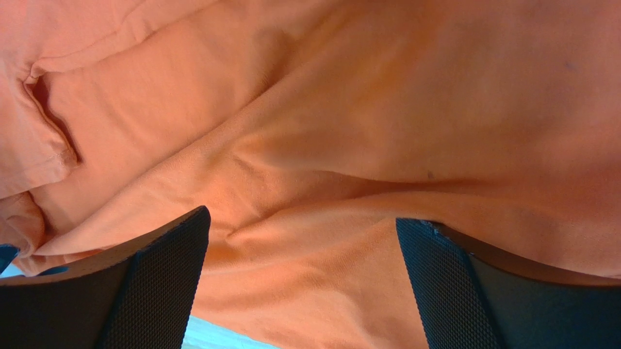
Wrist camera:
<question>Estimate how much forward motion is left before the fingertips draw level with the fabric at 326,117. Roughly is fine. Spell it out.</question>
<answer>Three centimetres</answer>
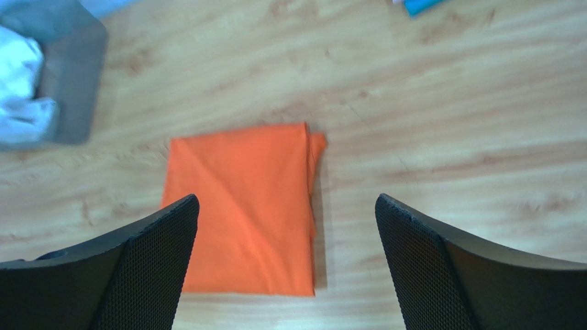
<question>Estimate how much forward motion is left before the fingertips draw level with the cloth at 245,168. Roughly is fine. Spell it out.</question>
<answer>Sixteen centimetres</answer>
